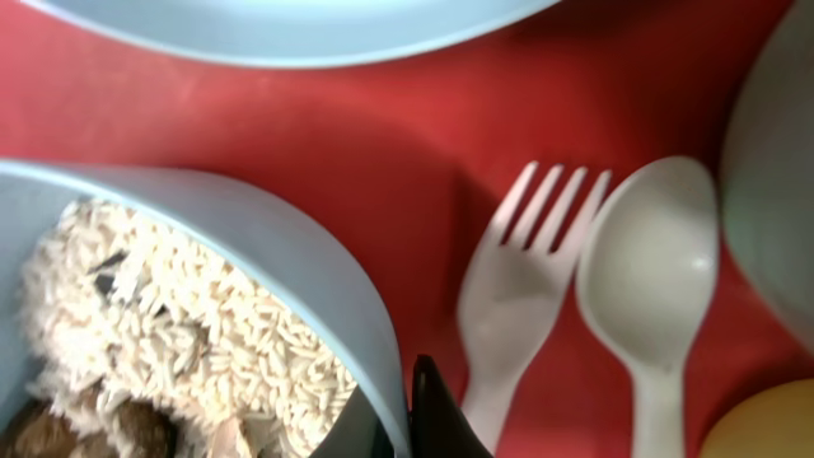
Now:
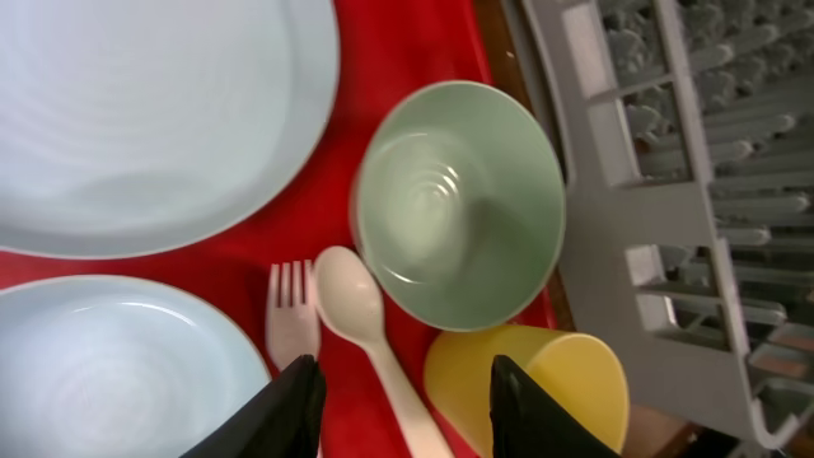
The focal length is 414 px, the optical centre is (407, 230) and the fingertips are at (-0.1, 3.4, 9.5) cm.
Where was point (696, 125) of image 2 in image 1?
out of view
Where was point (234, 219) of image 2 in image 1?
[478, 22]
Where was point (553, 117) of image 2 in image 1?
out of view
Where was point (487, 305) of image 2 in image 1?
out of view
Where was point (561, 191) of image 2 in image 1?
out of view
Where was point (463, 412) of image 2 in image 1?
out of view
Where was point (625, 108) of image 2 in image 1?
out of view
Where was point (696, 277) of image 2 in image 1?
out of view
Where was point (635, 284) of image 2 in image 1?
out of view
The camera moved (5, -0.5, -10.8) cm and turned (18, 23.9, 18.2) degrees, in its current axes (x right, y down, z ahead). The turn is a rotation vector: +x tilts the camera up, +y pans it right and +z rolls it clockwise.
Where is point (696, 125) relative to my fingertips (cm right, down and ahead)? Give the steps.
Same point in image 1: out of view, so can't triangulate
Estimated depth ≈ 18.8 cm
Right of the camera ≈ 13.3 cm
Down from the camera ≈ -4.8 cm
Offset = (right, down, depth) - fingertips = (13.3, -4.8, 18.8) - (-0.1, 3.4, 9.5) = (13.4, -8.2, 9.3) cm
Between the fingers? no
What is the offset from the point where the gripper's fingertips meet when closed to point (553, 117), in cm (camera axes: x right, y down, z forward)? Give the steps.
Same point in image 1: out of view, so can't triangulate
Estimated depth ≈ 24.8 cm
Right of the camera = (x - centre x) · depth / focal length = (553 - 407) · 24.8 / 414 = 8.7 cm
Down from the camera = (y - centre y) · depth / focal length = (117 - 230) · 24.8 / 414 = -6.8 cm
Offset = (right, down, depth) - fingertips = (8.7, -6.8, 24.8) - (-0.1, 3.4, 9.5) = (8.8, -10.2, 15.3) cm
Between the fingers? no
